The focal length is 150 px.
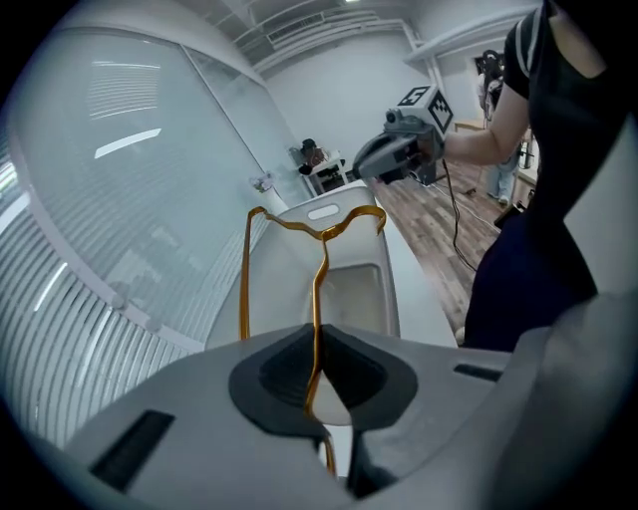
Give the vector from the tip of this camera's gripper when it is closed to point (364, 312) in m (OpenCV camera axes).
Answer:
(0.105, 0.097, 0.239)

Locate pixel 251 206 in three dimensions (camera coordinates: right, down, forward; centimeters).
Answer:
(-36.9, -24.9, 77.3)

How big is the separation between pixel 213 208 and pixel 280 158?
118.9cm

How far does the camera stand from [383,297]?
0.348 meters

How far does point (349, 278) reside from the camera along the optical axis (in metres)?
0.438

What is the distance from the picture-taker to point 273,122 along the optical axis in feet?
5.226

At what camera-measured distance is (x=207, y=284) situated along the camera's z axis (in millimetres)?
428

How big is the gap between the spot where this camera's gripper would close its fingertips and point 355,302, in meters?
0.296

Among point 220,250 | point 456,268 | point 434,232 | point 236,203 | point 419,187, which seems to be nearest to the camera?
point 220,250

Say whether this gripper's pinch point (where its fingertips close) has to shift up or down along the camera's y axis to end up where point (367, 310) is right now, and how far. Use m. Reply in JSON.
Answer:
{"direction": "down", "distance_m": 0.092}

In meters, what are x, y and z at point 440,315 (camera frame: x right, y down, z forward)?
(0.259, 0.136, 0.256)

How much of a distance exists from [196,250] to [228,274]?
0.148 m

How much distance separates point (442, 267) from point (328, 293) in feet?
3.910

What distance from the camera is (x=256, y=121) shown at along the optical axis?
3.662 ft

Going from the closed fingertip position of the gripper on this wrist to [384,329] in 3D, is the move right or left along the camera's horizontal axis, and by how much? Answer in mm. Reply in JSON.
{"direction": "right", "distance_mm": 138}

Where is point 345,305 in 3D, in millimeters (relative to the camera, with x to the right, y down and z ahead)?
(72, 144, 387)

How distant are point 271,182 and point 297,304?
610 mm

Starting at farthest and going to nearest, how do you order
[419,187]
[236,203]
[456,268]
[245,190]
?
[419,187] > [456,268] > [245,190] > [236,203]

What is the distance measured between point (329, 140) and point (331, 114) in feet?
1.795

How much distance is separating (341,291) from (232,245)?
1.563 feet

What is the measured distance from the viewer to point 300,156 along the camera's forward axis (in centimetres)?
233.3

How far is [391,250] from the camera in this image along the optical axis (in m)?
0.429

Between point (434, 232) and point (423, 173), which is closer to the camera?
point (423, 173)

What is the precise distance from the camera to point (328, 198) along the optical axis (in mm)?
331

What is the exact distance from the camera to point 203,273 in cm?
42.6

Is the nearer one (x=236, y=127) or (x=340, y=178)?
(x=236, y=127)

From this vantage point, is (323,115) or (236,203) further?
(323,115)
